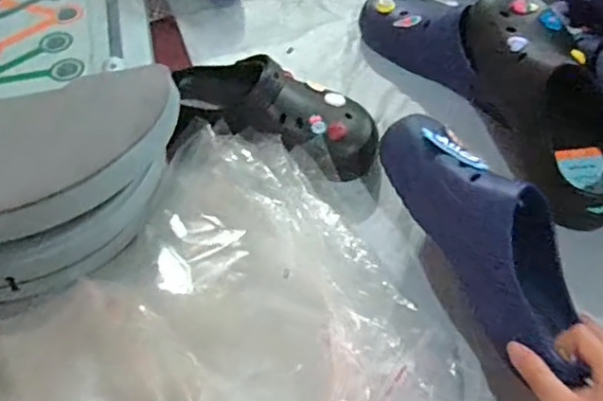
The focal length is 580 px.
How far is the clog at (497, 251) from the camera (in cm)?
49.9
